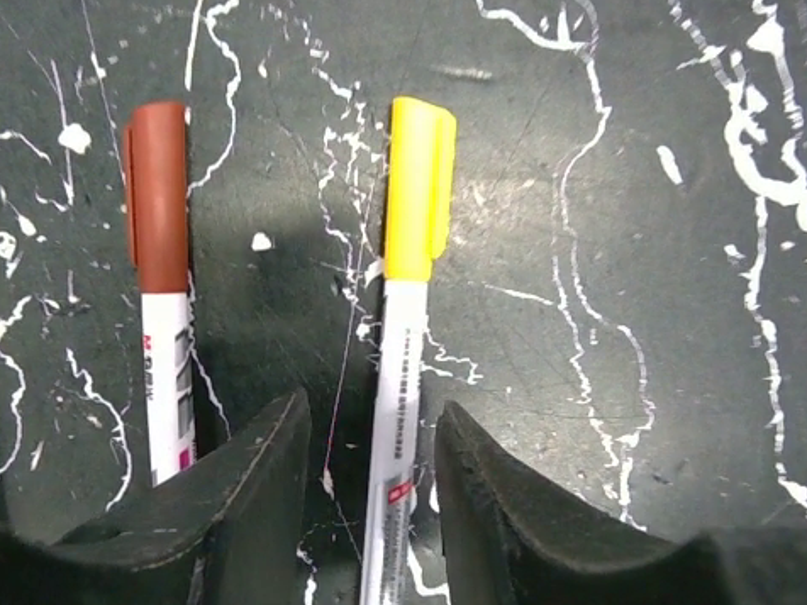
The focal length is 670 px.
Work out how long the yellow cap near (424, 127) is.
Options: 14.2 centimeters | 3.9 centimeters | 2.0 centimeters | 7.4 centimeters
3.9 centimeters
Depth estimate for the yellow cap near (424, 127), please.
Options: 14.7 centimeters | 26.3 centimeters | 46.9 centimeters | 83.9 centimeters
14.7 centimeters
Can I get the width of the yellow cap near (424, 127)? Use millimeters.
14 millimeters
